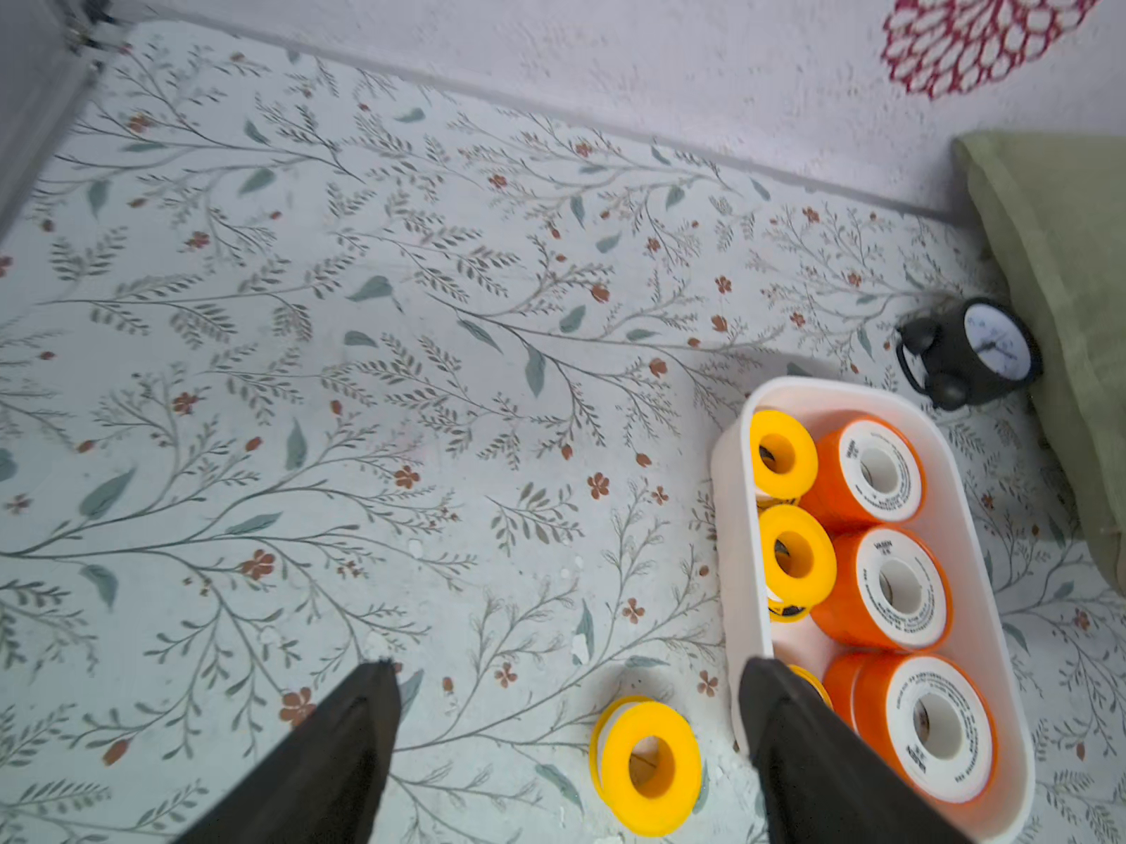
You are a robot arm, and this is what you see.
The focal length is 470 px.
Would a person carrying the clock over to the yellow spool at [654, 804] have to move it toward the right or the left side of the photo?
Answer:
left
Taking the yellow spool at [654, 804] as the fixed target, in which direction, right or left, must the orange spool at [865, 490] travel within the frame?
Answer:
left
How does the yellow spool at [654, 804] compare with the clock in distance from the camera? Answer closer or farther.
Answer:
closer
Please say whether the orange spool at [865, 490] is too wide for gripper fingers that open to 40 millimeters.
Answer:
yep
